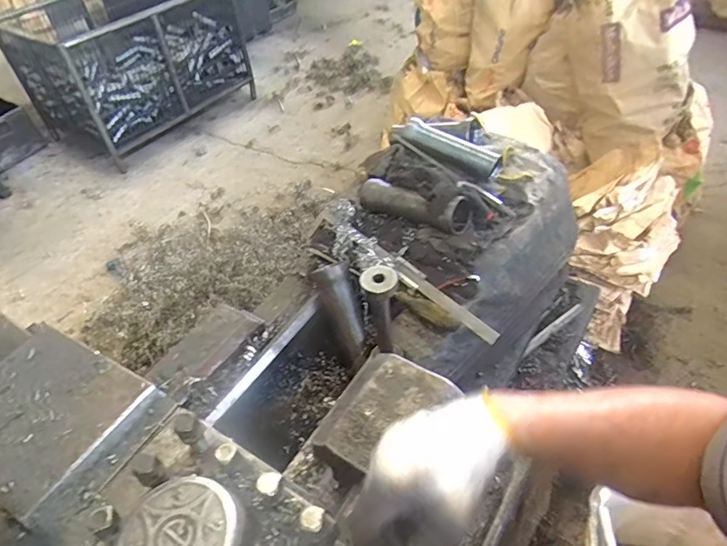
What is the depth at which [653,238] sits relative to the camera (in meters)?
1.307

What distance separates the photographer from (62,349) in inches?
26.06

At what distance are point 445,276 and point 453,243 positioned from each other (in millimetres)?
55

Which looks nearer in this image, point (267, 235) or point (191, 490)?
point (191, 490)

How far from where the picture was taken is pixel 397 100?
2.202m

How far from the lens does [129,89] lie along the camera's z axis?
243.3 cm

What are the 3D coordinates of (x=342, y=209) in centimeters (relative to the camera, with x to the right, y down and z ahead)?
(-3.7, -10.9, 85.2)

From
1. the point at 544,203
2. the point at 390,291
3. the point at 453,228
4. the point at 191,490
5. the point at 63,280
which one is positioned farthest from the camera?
the point at 63,280

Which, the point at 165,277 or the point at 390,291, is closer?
the point at 390,291

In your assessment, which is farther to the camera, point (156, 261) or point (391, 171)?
point (156, 261)

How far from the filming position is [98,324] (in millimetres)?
1825

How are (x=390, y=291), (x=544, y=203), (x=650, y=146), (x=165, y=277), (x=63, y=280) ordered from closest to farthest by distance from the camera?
(x=390, y=291)
(x=544, y=203)
(x=650, y=146)
(x=165, y=277)
(x=63, y=280)

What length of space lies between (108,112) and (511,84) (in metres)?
1.869

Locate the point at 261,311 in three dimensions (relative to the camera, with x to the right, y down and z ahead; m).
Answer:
(-0.165, 0.062, 0.794)

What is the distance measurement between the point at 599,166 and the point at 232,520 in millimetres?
1565

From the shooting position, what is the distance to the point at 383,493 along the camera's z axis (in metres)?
0.344

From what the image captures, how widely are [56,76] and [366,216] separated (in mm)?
2292

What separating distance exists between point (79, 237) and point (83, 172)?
1.580 ft

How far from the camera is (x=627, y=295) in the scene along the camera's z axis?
4.347 feet

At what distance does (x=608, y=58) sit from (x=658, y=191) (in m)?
0.453

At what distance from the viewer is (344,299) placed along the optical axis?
0.783 metres

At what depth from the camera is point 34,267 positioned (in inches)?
85.15

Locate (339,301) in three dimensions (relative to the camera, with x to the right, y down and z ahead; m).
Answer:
(-0.038, 0.045, 0.785)
